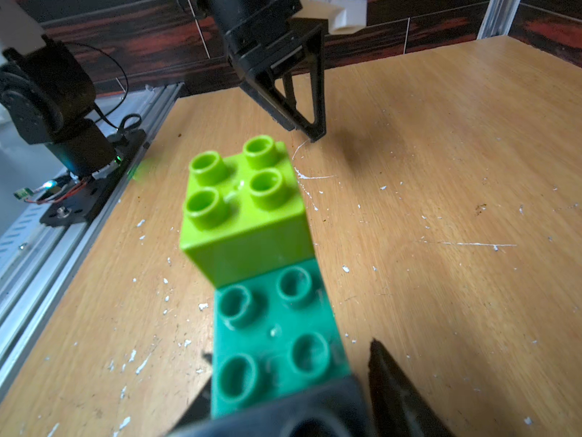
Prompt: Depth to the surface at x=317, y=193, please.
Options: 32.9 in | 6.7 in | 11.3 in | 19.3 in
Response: 11.3 in

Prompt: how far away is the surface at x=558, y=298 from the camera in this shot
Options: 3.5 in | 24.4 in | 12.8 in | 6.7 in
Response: 6.7 in

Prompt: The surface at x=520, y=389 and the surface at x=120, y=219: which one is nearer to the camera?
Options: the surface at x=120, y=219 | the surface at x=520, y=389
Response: the surface at x=520, y=389

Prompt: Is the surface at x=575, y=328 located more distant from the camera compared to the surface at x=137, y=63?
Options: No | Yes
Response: No

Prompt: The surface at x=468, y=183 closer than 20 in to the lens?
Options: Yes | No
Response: Yes

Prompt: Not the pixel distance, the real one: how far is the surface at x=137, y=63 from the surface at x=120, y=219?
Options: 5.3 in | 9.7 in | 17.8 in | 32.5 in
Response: 17.8 in

